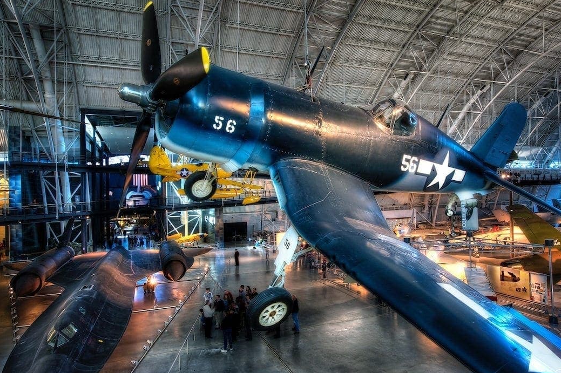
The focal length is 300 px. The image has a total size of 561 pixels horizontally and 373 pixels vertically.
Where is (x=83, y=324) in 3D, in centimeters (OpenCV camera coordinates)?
(-439, 308, 698)

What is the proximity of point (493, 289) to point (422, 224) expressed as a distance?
83.9ft

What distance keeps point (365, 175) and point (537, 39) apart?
2899 cm

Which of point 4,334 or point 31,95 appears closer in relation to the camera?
point 4,334

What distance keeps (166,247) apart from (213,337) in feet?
18.1

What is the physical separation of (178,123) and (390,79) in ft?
79.2

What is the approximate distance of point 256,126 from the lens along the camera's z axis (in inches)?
201

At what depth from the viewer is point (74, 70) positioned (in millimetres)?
20540

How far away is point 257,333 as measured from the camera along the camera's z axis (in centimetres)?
947

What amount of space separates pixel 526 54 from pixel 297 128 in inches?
1221

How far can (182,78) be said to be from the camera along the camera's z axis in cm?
411

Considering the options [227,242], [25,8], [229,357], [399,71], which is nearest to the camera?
[229,357]

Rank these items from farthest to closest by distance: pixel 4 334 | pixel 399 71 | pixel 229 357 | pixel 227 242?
pixel 227 242 > pixel 399 71 > pixel 4 334 > pixel 229 357

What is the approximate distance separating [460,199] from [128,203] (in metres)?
23.7

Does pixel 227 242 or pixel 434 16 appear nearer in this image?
pixel 434 16

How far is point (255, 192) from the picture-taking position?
29.0m

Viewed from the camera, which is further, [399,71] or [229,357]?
[399,71]

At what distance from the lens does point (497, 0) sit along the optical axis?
63.9ft

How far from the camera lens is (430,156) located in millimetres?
6737

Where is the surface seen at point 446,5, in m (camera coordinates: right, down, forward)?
(11.31, -12.33, 20.31)

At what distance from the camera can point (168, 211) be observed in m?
26.1

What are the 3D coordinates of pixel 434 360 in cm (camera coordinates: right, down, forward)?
(393, 445, 745)

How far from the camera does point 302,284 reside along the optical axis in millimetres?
14840
